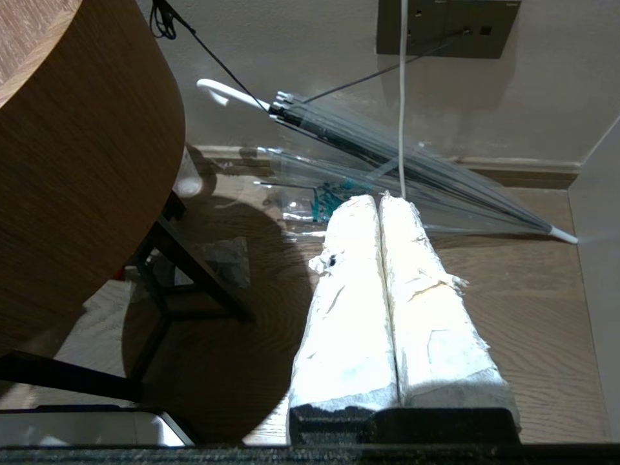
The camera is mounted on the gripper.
point (236,279) camera range:
79 cm
estimated depth of point (348,321):
8 cm
estimated depth of point (249,363):
72 cm
point (402,175) depth value:
66 cm
depth to point (214,214):
86 cm
depth reading for point (398,245):
10 cm
distance from point (398,245) to point (214,214):
79 cm
point (535,171) z distance from camera:
78 cm
